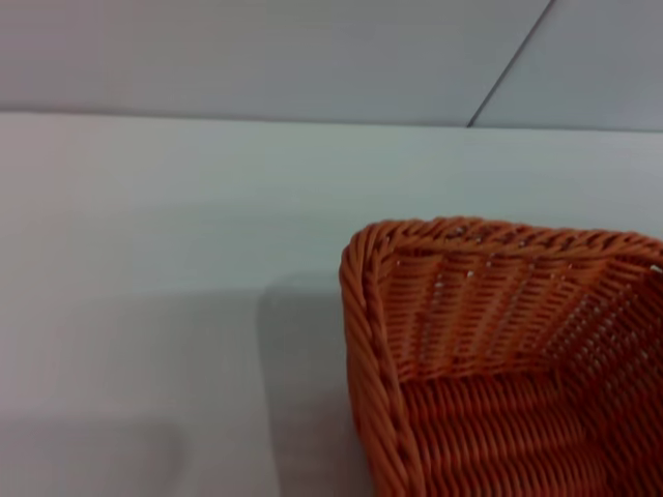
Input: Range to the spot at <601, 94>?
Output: 49.9 centimeters
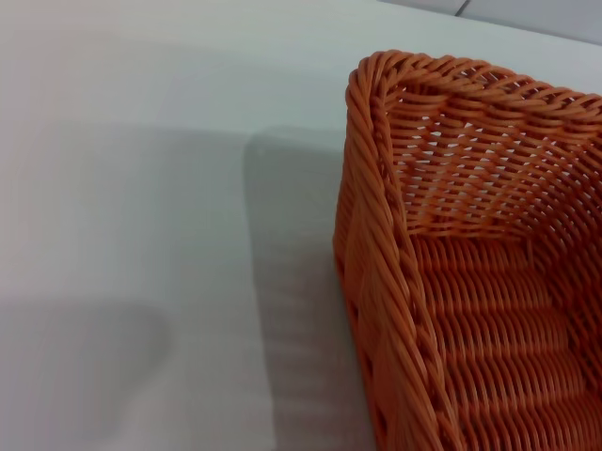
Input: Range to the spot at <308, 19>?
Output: 38.3 centimeters
